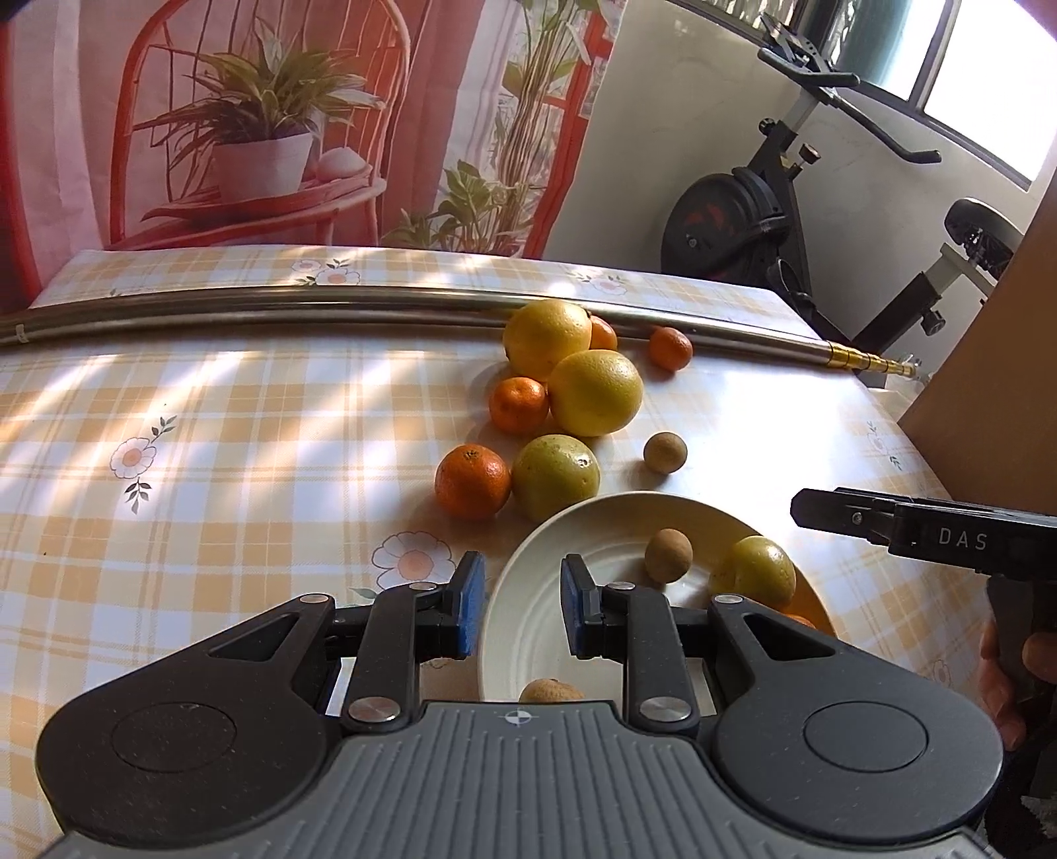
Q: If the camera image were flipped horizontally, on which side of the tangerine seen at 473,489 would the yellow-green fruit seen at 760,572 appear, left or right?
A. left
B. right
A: A.
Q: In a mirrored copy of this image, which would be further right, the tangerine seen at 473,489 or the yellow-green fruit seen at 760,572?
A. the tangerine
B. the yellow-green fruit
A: A.
